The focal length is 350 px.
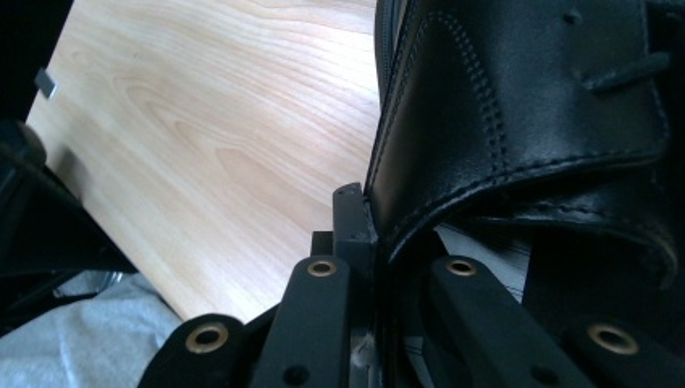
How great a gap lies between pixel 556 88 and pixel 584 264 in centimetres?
11.9

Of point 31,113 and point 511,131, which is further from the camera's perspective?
point 31,113

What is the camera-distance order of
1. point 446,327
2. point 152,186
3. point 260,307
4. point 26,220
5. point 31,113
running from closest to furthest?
point 446,327
point 260,307
point 152,186
point 26,220
point 31,113

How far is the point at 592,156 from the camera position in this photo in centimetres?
6.4

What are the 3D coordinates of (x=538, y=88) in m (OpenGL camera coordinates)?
(0.039, 0.021, -0.070)

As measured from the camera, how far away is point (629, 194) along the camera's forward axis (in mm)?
69

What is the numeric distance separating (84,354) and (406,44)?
11.69 inches

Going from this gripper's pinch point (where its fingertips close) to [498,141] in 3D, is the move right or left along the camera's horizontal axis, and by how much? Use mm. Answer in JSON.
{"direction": "right", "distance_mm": 23}

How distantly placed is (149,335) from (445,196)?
0.28m

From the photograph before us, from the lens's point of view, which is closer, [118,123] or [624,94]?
[624,94]

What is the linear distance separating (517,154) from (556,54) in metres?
0.02

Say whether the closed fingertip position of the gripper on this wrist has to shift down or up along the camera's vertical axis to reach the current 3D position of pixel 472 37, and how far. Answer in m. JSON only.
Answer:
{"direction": "up", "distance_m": 0.041}

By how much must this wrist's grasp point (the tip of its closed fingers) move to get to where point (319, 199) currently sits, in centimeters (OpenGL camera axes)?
(-2.4, 0.3, -11.7)

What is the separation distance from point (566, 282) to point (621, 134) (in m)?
0.12

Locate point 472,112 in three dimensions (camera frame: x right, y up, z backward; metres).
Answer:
(0.028, 0.017, -0.074)

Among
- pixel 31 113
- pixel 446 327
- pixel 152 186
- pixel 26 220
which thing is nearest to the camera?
pixel 446 327

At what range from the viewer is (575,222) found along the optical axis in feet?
0.23

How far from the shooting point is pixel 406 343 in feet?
0.26

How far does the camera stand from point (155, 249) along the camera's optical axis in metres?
0.30

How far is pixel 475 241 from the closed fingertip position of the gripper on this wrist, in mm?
94

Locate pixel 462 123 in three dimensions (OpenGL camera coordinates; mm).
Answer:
(26, 15, -75)

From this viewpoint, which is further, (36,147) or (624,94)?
(36,147)

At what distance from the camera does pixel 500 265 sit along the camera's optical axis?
17.6 cm

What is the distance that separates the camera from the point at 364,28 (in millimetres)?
231

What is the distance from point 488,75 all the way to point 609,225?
0.04 meters

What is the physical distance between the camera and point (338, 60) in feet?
0.78

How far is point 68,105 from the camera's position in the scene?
1.285ft
